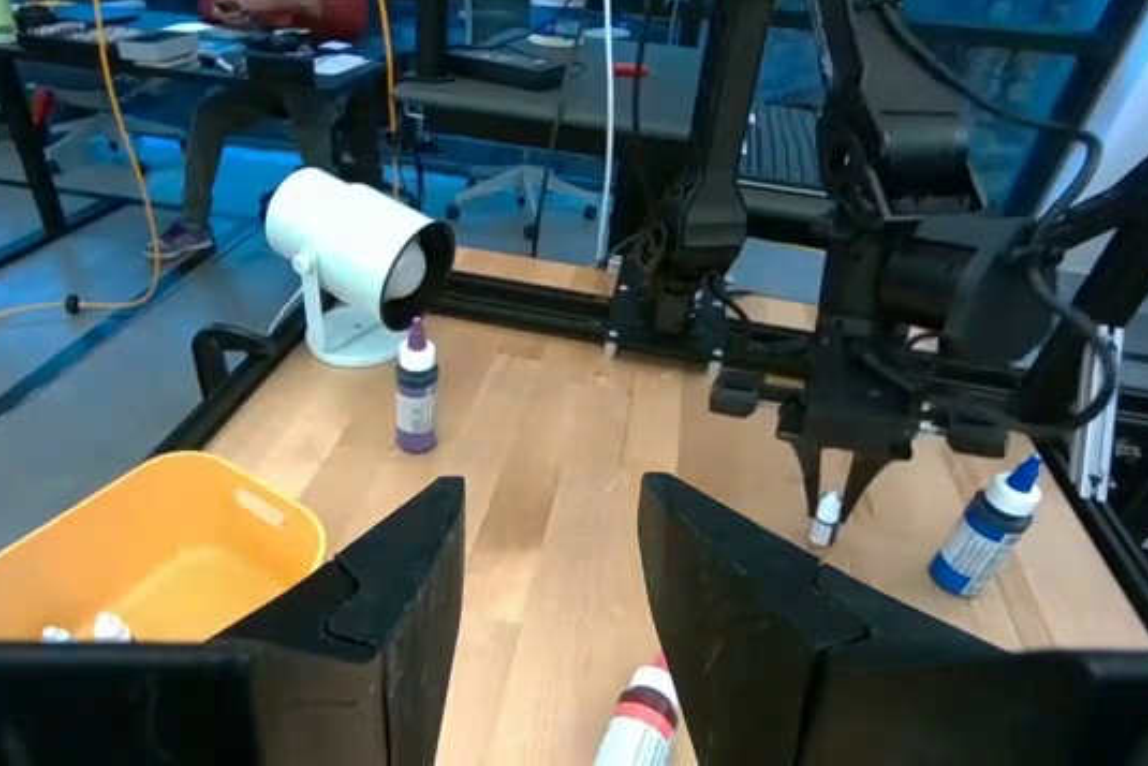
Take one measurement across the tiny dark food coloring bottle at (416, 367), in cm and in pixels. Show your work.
Actual size ≈ 11.3 cm
Opposite edges: (416, 320), (416, 451)
Size in pixels = 451 - 320 = 131 px
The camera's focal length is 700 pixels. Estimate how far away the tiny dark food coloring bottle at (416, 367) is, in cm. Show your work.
Distance from the camera = focal length * actual size / size in pixels = 700 * 11.3 / 131 = 60.4 cm
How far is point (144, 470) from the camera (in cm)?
44.5
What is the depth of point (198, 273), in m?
2.72
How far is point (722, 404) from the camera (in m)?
0.51
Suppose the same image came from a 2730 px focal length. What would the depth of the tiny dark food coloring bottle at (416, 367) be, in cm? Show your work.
Distance from the camera = focal length * actual size / size in pixels = 2730 * 11.3 / 131 = 235.5 cm
